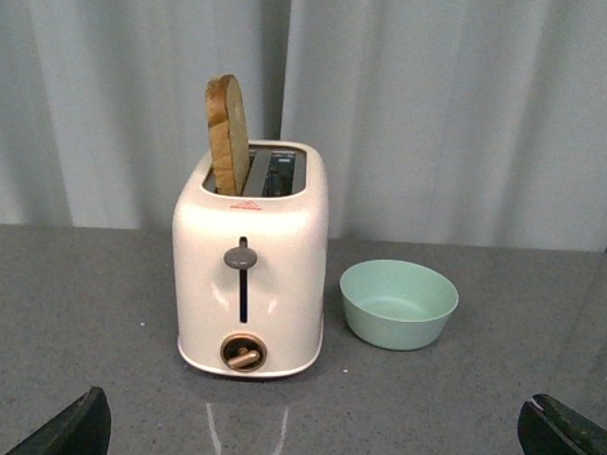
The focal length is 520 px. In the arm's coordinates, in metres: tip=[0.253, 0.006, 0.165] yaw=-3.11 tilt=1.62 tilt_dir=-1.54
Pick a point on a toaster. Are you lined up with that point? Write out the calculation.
Toaster: pixel (248, 251)
Where the gripper would land if lowered vertically: below the picture
Error right in the picture: about -0.016 m
Error up in the picture: about 0.272 m
Picture right, in the arm's axes = (cos(yaw), sin(yaw)) = (cos(-3.11), sin(-3.11)) = (-1.000, -0.032)
Picture up, in the arm's axes = (-sin(yaw), cos(yaw)) = (0.032, -1.000)
Move = error right * picture right + error up * picture up = -0.016 * (-1.000, -0.032) + 0.272 * (0.032, -1.000) = (0.025, -0.271) m
Goal = tip + move = (0.253, 0.006) + (0.025, -0.271) = (0.278, -0.265) m
Distance to move = sqrt(0.025^2 + (-0.271)^2) = 0.272 m
Lined up (within 0.02 m)? 0.272 >= 0.02, so no
